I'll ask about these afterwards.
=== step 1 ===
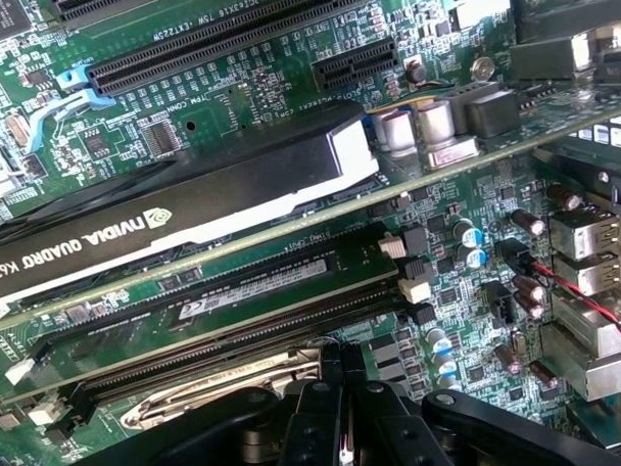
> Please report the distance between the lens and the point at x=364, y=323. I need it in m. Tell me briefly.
About 0.168m from the camera.
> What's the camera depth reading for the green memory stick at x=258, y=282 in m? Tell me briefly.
Approximately 0.141m.
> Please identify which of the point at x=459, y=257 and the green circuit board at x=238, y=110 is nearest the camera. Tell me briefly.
The green circuit board at x=238, y=110.
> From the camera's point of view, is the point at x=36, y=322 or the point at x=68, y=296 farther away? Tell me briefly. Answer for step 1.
It's the point at x=36, y=322.
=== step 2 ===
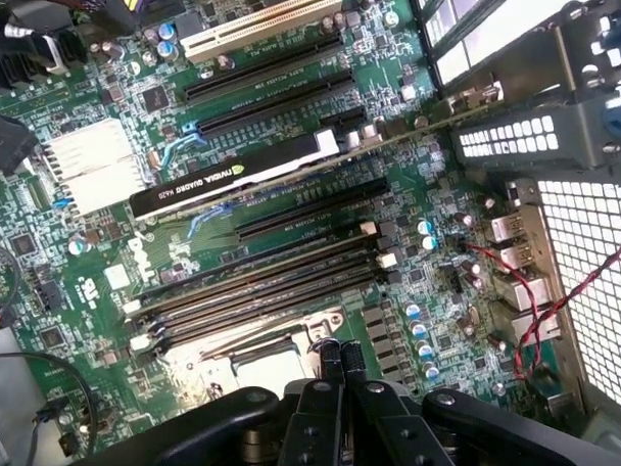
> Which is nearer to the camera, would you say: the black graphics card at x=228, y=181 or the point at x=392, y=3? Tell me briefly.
Closer: the black graphics card at x=228, y=181
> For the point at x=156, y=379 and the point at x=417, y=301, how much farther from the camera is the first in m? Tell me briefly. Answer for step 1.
0.023m behind.
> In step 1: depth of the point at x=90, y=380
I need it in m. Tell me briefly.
The camera is 0.162m from the point at x=90, y=380.
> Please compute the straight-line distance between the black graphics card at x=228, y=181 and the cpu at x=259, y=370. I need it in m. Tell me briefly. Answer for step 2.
Straight line: 0.130m.
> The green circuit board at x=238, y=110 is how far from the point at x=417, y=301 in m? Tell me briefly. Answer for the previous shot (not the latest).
Approximately 0.090m.
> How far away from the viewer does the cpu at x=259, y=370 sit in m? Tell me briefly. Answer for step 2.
Maybe 0.239m.
